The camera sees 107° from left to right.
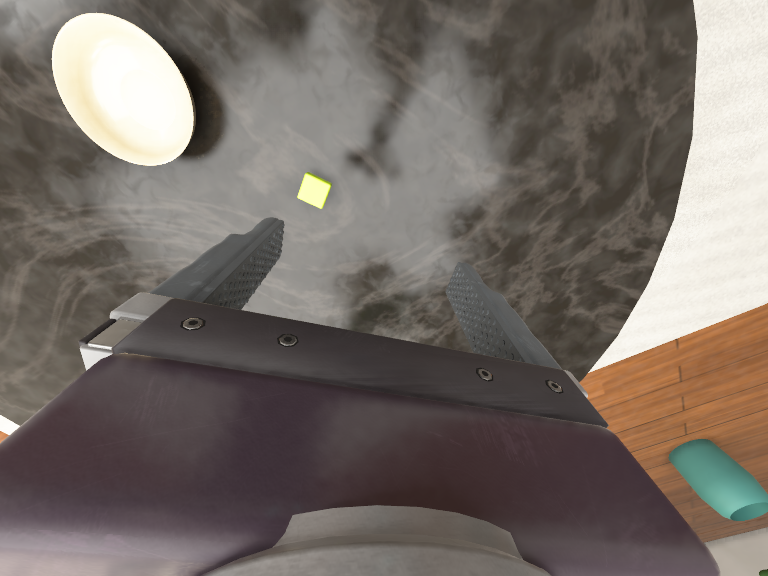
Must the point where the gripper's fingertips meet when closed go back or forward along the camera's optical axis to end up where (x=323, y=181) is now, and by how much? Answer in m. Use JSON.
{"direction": "forward", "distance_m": 0.235}

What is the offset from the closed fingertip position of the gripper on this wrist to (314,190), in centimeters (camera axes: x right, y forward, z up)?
(-9.4, 23.9, 12.6)

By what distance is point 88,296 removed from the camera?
20.22 inches

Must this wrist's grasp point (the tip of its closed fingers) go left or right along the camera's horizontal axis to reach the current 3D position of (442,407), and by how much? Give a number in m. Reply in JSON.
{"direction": "right", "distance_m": 0.021}

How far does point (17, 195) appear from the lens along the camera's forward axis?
0.43 m

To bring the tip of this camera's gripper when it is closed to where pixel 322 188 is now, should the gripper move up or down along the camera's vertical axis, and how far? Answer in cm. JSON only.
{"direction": "up", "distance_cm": 12.8}

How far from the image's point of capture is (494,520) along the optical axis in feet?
0.14

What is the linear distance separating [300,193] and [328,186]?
4.3 cm

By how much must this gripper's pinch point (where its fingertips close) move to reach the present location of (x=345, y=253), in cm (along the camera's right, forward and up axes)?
(-5.8, 30.7, 4.1)

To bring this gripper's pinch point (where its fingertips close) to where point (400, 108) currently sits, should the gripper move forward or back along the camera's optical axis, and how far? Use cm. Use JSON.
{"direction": "forward", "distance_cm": 20.9}

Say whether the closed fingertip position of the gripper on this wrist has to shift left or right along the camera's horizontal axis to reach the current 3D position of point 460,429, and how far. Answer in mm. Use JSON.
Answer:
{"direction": "right", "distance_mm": 24}

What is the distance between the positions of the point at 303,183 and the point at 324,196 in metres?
0.03

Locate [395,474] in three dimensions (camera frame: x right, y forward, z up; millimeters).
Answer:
(2, 46, -30)

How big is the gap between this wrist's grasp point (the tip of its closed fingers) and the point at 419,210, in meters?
0.30

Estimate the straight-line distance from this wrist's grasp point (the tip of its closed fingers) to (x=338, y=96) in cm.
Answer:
31.6

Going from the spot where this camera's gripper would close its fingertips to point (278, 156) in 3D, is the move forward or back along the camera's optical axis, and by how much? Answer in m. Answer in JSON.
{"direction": "forward", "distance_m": 0.232}

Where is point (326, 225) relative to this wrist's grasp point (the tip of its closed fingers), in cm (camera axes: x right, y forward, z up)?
(-8.5, 28.3, 8.3)

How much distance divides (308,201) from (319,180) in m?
0.04

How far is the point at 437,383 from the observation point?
0.07 m

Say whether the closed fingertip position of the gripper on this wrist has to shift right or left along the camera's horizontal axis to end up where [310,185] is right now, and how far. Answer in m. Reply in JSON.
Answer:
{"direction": "left", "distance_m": 0.099}
